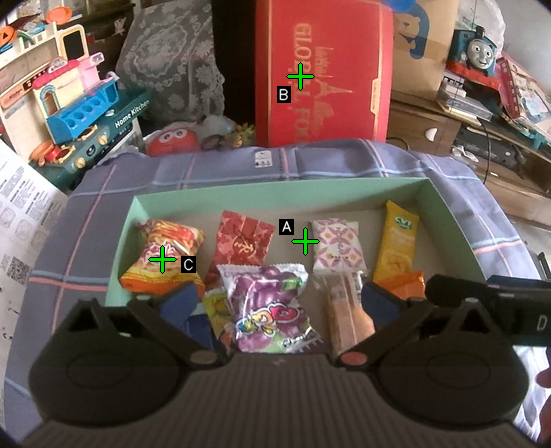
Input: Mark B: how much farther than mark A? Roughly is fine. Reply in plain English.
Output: Mark B is farther by 24 centimetres.
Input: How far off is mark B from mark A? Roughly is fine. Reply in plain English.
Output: It comes to 43 centimetres.
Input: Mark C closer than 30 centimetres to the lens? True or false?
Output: true
